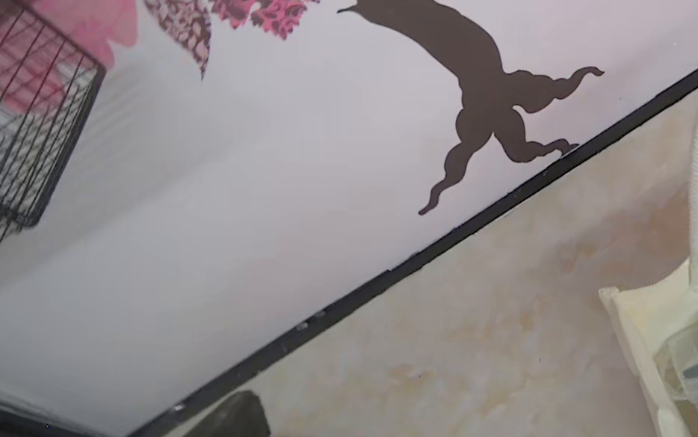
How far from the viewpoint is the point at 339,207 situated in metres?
0.56

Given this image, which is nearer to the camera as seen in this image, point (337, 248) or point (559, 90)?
point (559, 90)

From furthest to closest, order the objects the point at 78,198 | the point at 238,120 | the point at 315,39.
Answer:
the point at 78,198, the point at 238,120, the point at 315,39

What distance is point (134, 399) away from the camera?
69.4cm

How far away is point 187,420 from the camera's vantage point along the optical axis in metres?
0.68

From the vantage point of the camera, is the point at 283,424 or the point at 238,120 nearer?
the point at 238,120

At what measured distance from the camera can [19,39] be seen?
41.7 centimetres

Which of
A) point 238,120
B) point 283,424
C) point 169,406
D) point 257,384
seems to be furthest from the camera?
point 169,406

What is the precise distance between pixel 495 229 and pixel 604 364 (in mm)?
175

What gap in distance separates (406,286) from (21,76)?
0.36 metres

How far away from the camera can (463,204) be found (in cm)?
56.4

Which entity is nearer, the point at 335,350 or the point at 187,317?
the point at 335,350

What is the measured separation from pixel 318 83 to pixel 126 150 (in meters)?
0.17

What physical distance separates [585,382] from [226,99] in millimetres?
376

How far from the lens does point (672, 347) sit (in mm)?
300

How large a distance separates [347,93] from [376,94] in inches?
1.03

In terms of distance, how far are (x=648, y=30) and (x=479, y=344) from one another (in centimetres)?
35.1

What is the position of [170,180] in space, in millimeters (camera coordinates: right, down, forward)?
(-152, -37, 517)

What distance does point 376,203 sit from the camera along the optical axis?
56.0cm

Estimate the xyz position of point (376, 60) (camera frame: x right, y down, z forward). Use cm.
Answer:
(2.5, -13.6, 46.0)

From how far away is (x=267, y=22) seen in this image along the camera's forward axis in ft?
1.42

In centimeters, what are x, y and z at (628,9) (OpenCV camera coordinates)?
(28.2, -20.0, 44.2)

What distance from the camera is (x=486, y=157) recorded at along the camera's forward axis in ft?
1.76
